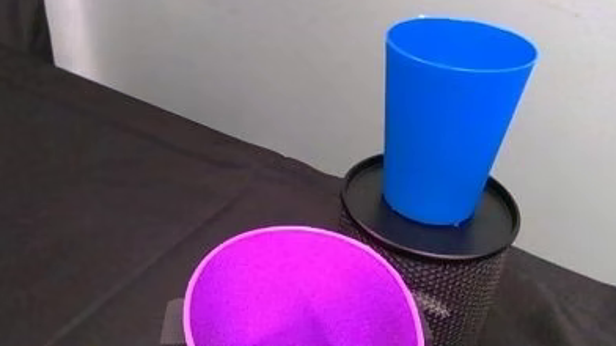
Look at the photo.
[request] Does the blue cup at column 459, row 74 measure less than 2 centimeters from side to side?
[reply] no
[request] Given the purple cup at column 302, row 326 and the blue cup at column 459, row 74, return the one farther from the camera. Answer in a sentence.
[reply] From the camera's viewpoint, the farther of the purple cup at column 302, row 326 and the blue cup at column 459, row 74 is the blue cup.
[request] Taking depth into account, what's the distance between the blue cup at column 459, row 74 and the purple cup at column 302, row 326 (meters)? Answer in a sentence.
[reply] The estimated distance from the purple cup at column 302, row 326 to the blue cup at column 459, row 74 is 0.124 meters.
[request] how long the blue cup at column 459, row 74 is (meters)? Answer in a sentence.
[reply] Taking its longest dimension, the blue cup at column 459, row 74 measures about 0.095 meters.
